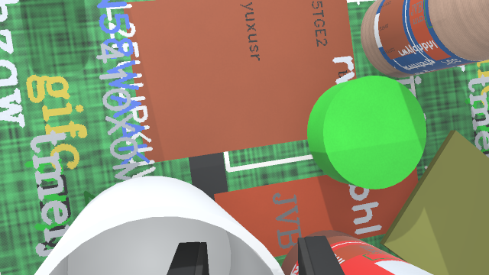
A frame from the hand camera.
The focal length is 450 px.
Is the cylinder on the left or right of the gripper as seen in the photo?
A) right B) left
A) right
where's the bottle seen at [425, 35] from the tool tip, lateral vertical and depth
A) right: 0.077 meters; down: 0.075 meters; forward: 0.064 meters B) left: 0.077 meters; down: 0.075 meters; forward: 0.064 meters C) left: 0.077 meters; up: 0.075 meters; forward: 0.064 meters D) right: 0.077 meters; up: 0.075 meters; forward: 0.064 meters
D) right: 0.077 meters; up: 0.075 meters; forward: 0.064 meters
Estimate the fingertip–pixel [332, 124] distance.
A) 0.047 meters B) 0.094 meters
B) 0.094 meters
